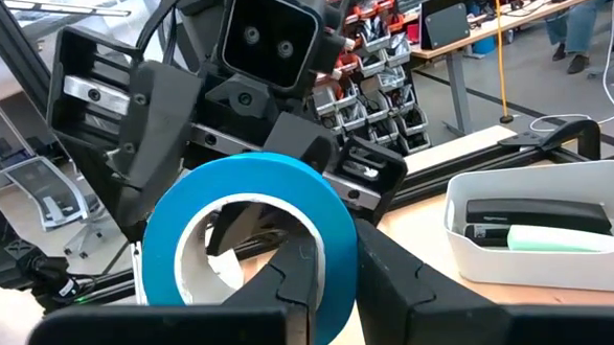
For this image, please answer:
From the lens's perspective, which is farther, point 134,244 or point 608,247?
point 134,244

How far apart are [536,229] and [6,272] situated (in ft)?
2.764

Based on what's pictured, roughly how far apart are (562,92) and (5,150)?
5.761 metres

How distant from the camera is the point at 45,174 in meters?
2.860

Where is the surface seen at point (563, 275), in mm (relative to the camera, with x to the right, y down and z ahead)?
(272, 110, 361)

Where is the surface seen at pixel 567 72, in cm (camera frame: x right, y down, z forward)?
(219.7, -84.2, 289.0)

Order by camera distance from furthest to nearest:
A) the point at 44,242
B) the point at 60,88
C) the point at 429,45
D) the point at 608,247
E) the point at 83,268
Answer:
the point at 44,242 > the point at 83,268 > the point at 429,45 > the point at 608,247 > the point at 60,88

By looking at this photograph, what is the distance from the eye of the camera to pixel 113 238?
9.857 feet

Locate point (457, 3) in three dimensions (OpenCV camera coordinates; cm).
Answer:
(84.9, -95.3, 192.3)

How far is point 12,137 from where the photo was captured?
157.67 inches

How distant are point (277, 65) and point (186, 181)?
10.1 centimetres

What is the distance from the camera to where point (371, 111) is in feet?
7.249

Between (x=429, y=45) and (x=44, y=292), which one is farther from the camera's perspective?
(x=429, y=45)

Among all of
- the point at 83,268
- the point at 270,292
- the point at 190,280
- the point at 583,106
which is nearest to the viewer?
the point at 270,292

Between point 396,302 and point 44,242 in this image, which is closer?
point 396,302

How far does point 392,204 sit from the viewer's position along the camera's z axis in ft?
1.992

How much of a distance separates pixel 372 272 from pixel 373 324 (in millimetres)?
13

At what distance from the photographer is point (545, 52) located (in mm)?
3528

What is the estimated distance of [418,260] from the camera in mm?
76

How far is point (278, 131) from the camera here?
155 mm

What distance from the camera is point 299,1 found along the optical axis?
0.527ft

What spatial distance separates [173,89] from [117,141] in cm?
5.4

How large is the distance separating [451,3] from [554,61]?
1987 millimetres
